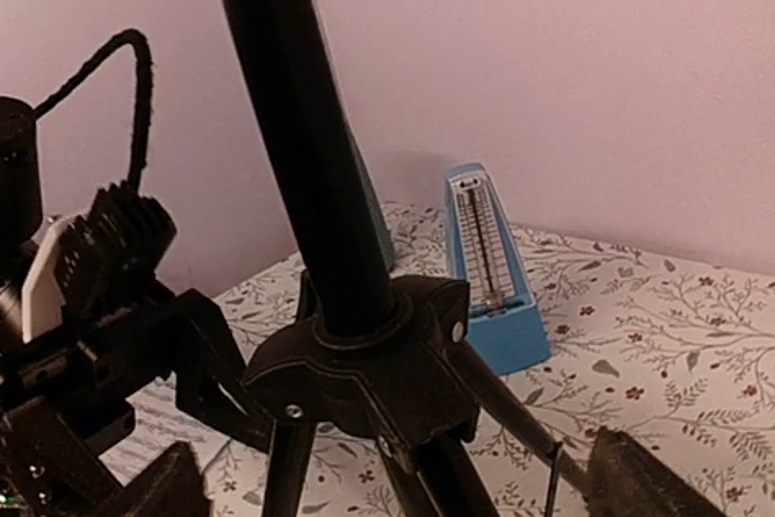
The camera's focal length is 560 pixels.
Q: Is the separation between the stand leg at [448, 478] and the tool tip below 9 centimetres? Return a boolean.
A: True
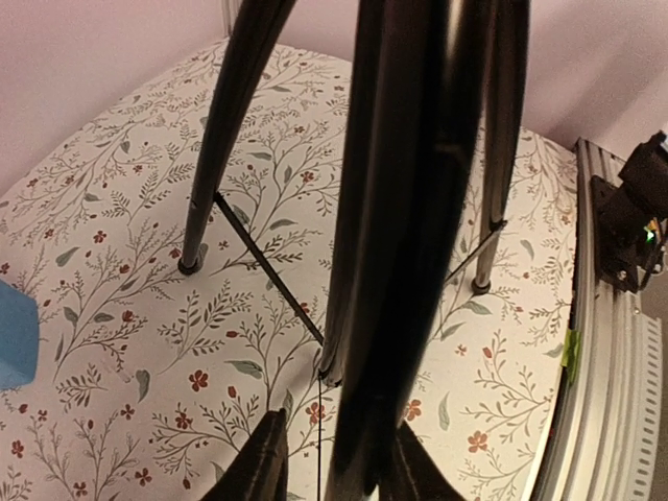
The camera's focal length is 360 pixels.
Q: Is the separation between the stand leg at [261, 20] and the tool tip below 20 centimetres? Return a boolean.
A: True
